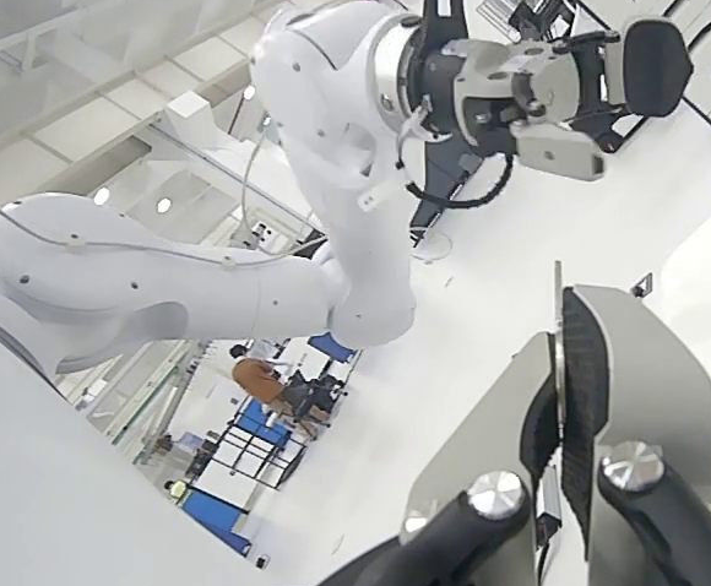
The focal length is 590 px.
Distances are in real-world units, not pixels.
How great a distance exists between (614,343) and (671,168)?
2.89 m

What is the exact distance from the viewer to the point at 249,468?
5.31 metres

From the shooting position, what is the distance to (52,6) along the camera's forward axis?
500.5 centimetres

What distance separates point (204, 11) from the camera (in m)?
6.27

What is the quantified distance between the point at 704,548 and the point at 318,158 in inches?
16.36

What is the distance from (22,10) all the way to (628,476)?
5664 mm

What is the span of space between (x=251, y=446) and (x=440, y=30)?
5.24 m

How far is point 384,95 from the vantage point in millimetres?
380

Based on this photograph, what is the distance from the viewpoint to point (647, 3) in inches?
70.96

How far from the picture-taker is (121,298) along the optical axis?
0.53m

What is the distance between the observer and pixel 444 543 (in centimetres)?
7.8

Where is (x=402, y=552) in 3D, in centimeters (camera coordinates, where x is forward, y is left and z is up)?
(7.8, -0.6, -3.5)

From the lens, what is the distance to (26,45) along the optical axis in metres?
5.05

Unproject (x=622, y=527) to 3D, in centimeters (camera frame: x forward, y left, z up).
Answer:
(7.3, -3.6, -3.2)

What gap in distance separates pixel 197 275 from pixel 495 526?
501 millimetres

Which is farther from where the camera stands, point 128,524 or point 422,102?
point 128,524

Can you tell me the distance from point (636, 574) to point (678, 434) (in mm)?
22

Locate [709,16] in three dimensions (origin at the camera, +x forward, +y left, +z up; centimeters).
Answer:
(174.9, -115.9, 95.1)

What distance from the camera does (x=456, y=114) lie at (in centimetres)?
34.2
